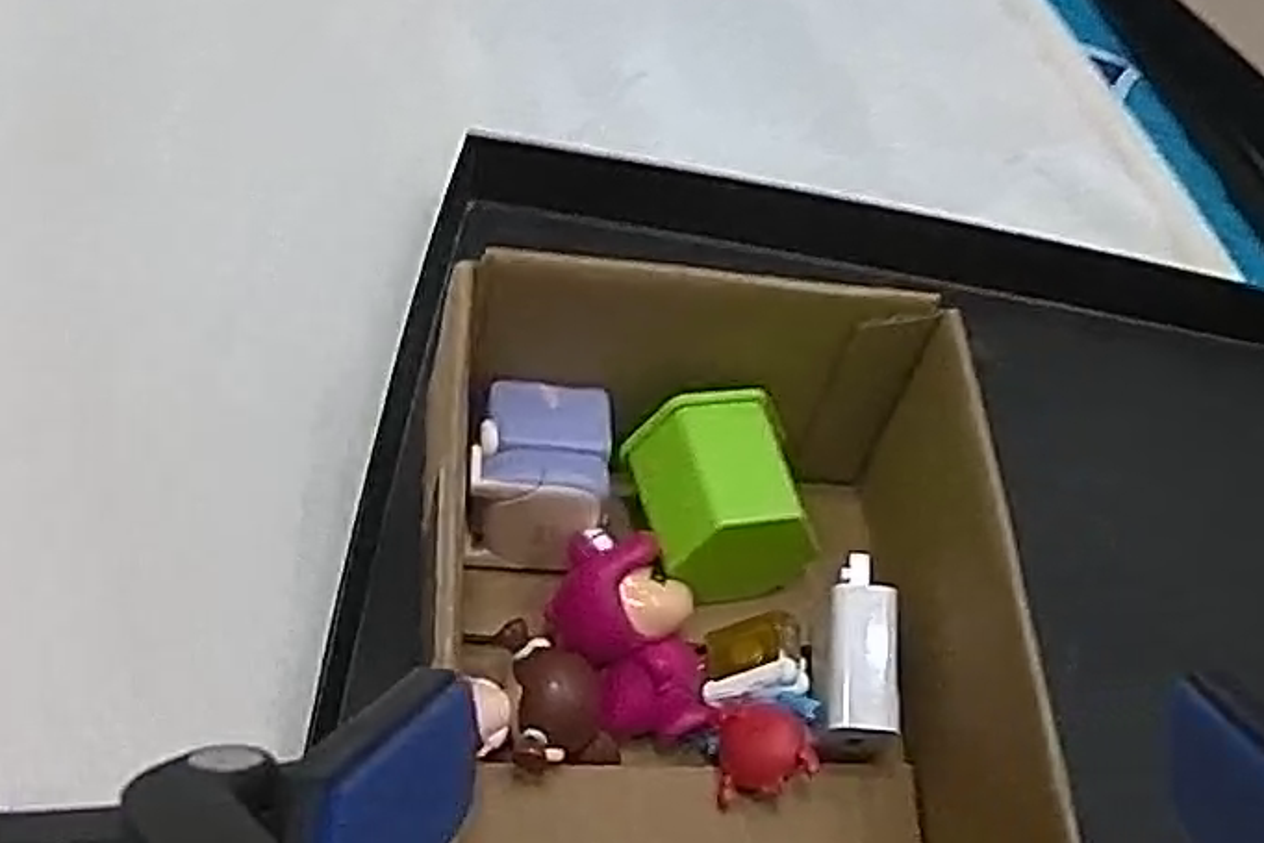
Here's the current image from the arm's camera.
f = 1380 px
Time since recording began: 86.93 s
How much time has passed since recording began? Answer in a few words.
86.93 seconds
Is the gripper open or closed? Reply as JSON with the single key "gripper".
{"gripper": "open"}
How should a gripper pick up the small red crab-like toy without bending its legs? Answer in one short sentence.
Grip it gently by its rounded body rather than by its legs.
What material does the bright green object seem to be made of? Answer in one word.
Plastic
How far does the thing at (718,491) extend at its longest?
Approx. 7 centimeters
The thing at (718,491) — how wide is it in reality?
Approx. 5 centimeters
